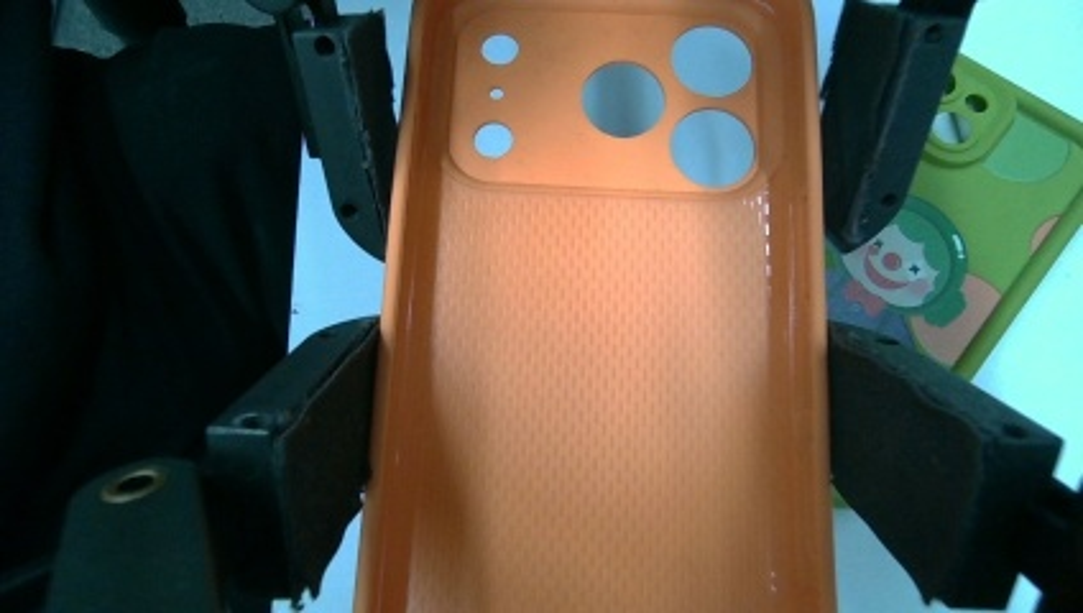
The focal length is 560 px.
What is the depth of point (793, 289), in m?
0.089
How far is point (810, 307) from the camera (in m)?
0.084
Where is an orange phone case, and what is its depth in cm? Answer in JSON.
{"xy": [598, 427], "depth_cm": 8.6}
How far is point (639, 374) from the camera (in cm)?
8.8
